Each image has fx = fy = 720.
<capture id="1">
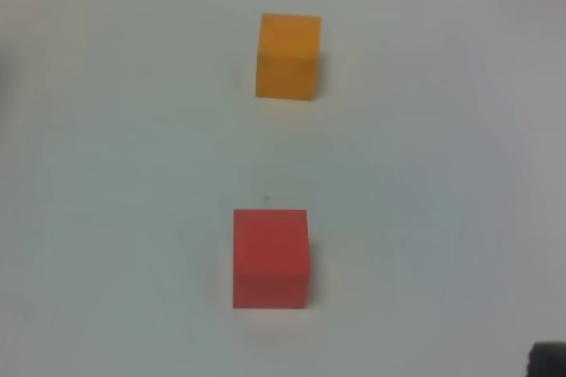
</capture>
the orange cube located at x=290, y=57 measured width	0.04 meters
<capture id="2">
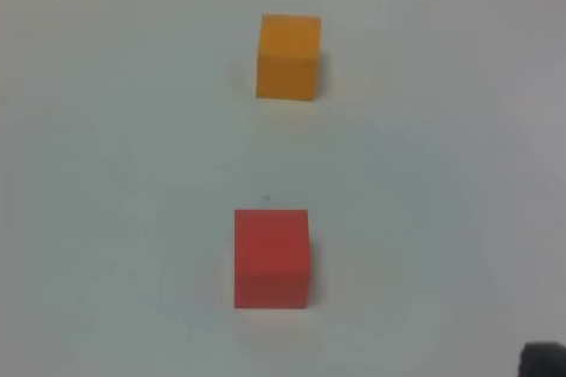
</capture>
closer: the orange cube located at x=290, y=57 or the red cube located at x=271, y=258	The red cube
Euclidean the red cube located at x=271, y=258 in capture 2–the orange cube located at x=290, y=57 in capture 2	0.16 meters
